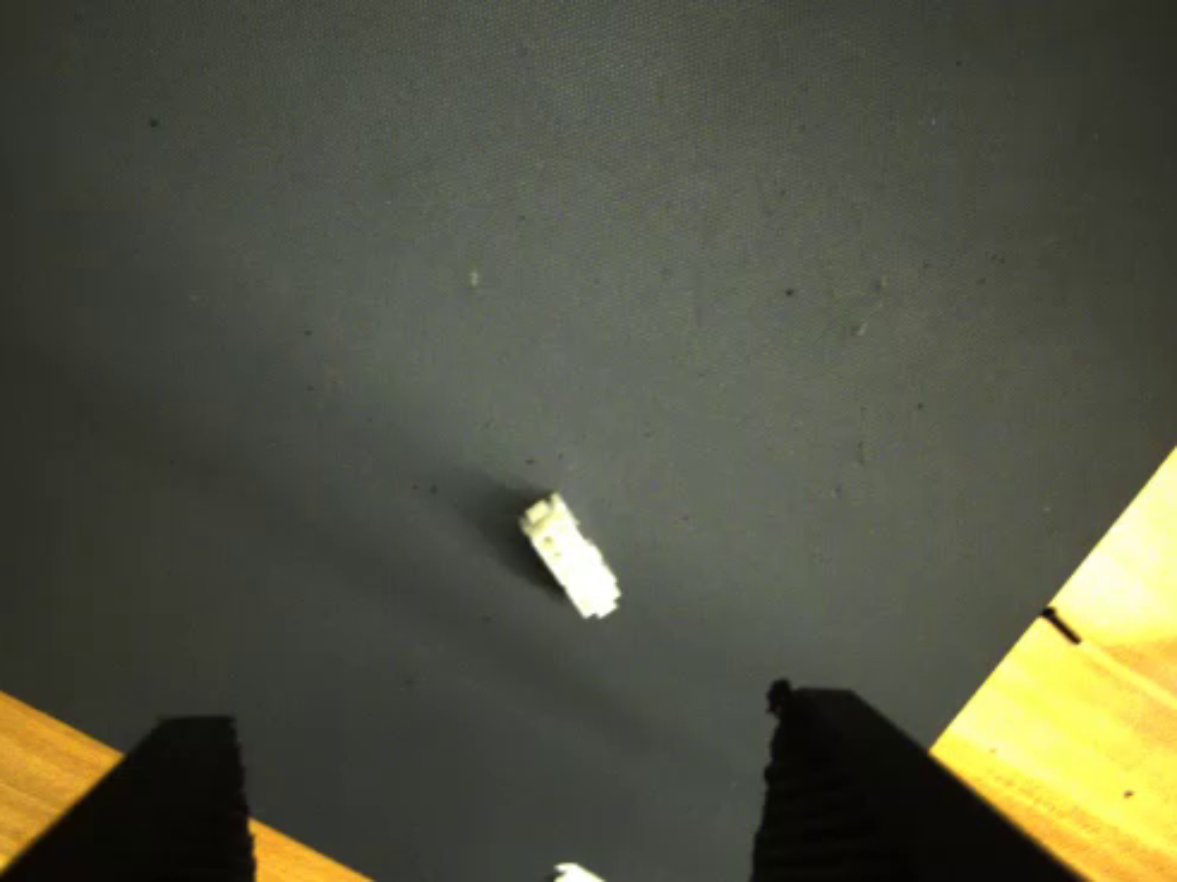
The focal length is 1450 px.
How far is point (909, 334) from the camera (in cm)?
27.6
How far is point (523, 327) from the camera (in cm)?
27.2
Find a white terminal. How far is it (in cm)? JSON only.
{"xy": [552, 528], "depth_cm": 26.9}
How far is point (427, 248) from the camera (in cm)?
26.8
